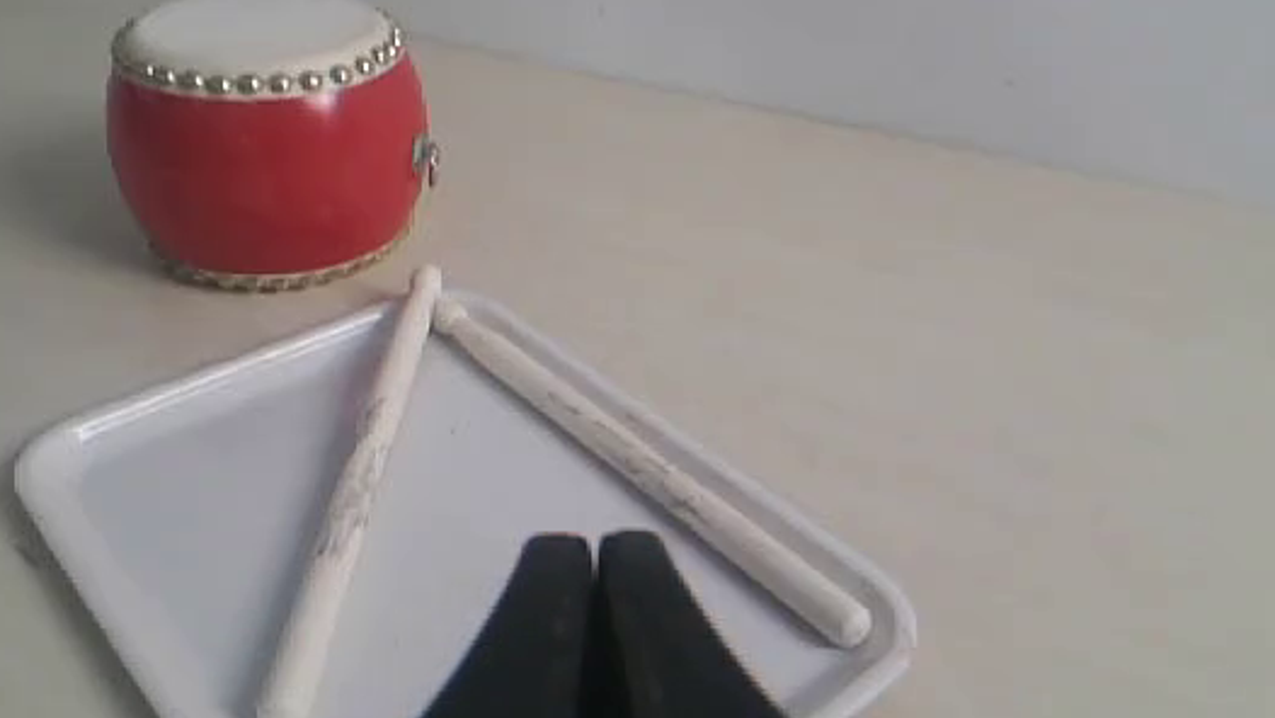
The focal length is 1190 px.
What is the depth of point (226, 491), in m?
0.411
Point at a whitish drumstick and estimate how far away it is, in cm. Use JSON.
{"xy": [784, 573], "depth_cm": 37.5}
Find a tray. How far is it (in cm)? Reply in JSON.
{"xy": [175, 500], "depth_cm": 40.6}
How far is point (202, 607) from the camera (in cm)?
36.6
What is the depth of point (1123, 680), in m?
0.356
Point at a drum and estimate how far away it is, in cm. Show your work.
Location: (272, 149)
Edges: (118, 175), (420, 96)
Span in pixels = √((420 - 118)² + (175 - 96)²) = 312 px
Physical span ≈ 13.3 cm
Depth = focal length · physical span / span in pixels = 1190 · 13.3 / 312 = 50.7 cm
